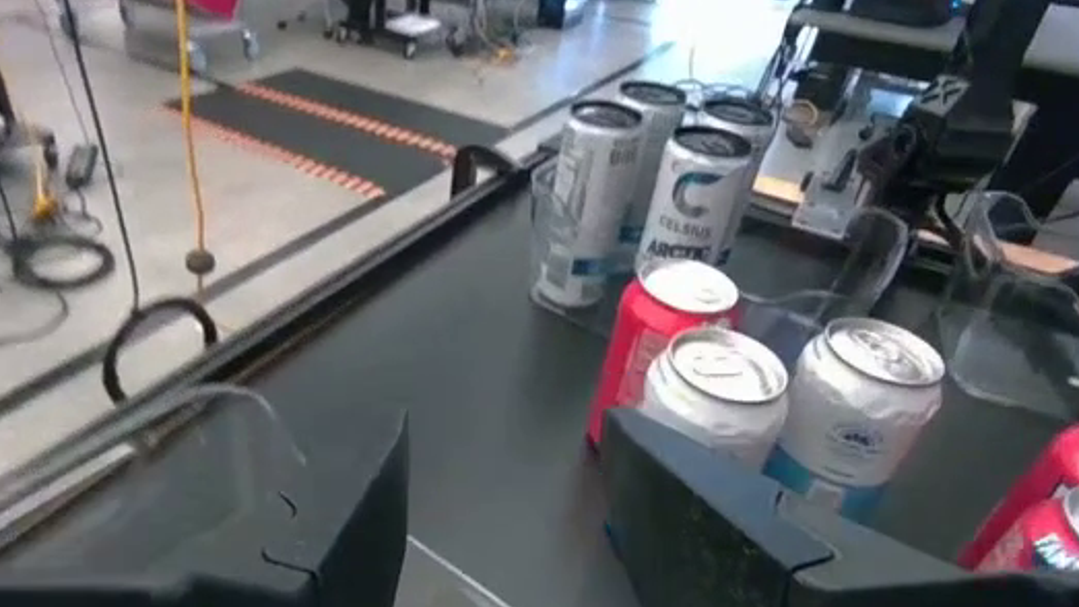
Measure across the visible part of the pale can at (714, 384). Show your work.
True size ~ 6.0 cm
Opposite edges: (660, 357), (784, 419)
Size in the image = sqrt((784 - 660)**2 + (419 - 357)**2) = 139 px
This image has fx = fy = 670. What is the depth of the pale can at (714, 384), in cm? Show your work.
Distance from the camera = focal length * true size / size in the image = 670 * 6.0 / 139 = 28.9 cm
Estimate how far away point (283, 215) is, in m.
2.416
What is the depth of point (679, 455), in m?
0.086
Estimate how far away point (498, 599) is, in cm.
33.4
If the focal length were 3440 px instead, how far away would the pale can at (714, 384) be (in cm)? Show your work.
Distance from the camera = focal length * true size / size in the image = 3440 * 6.0 / 139 = 148.5 cm
